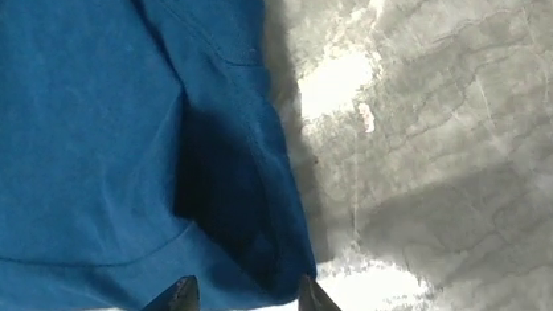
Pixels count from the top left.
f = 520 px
The blue cloth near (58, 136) lies roughly 10.4 centimeters from the fingertips.
